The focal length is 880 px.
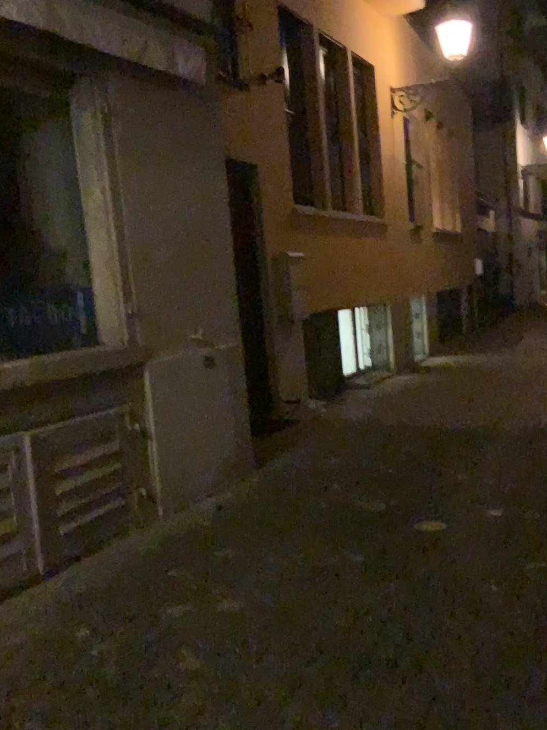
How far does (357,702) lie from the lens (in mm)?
3032

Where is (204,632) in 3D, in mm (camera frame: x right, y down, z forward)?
(-290, 1132, 3697)

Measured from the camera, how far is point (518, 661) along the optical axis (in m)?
3.26

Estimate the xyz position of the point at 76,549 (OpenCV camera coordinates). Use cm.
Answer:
(-106, 101, 479)

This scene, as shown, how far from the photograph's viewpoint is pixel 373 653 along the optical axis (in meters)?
3.41

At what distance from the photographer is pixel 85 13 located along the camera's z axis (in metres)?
4.70

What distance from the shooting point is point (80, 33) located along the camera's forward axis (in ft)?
15.4

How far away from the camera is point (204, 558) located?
464 centimetres

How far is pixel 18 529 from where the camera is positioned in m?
4.37

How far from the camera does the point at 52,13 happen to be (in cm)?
447

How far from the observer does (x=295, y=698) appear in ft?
10.1

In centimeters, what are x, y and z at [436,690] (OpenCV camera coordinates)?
(58, 116, 308)
